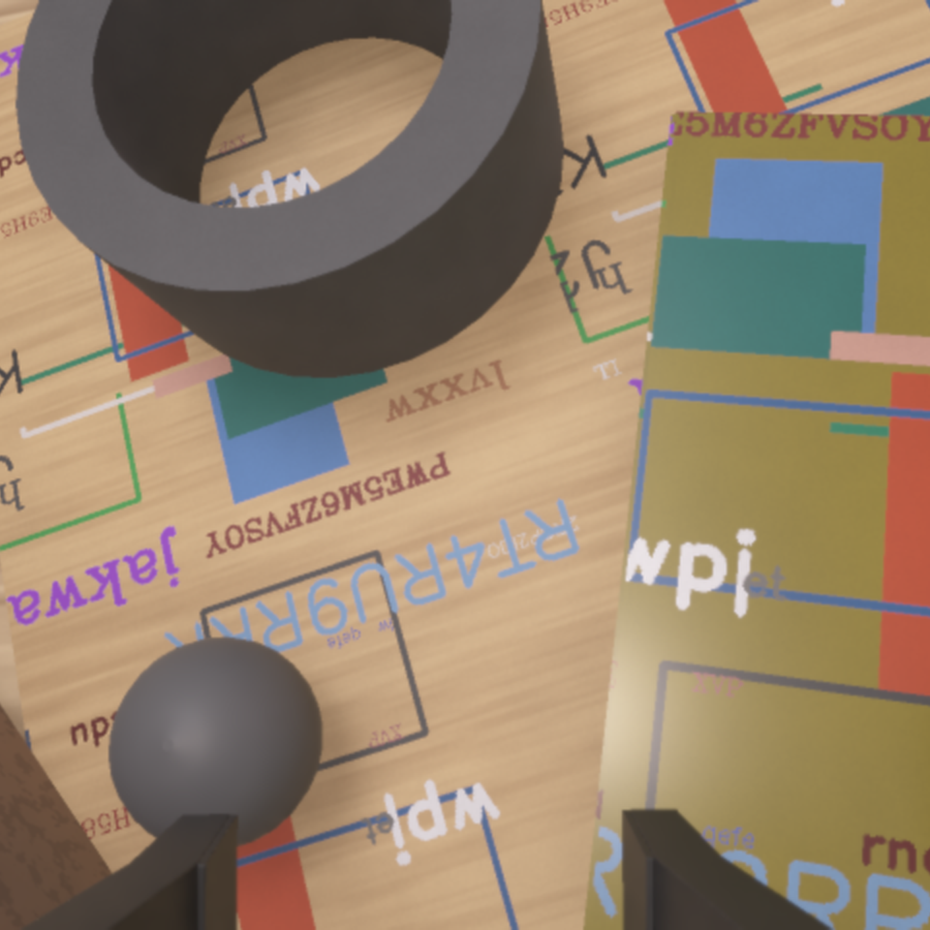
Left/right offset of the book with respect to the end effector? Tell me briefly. 8.1 centimeters right to line up with the book.
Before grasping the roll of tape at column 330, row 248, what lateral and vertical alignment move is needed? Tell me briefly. Translate 1.9 centimeters left and 10.5 centimeters up.
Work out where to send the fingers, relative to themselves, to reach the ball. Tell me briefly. That's 3.8 centimeters left, 1.8 centimeters up and 1.5 centimeters forward.
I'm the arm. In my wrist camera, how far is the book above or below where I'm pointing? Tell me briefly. Nudge it 5.9 centimeters up.
